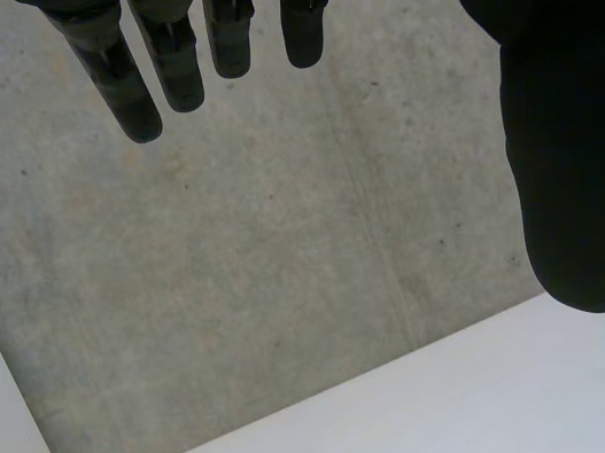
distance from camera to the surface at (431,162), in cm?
The depth is 72.1 centimeters.
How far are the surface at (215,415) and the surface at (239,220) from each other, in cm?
Approximately 30.5 centimeters.
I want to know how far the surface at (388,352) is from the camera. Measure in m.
Approximately 0.728 meters.
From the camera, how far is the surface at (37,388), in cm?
65.4 centimeters, roughly.
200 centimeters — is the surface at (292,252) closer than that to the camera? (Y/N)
Y.
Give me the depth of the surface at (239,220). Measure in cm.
68.2 centimeters or so.
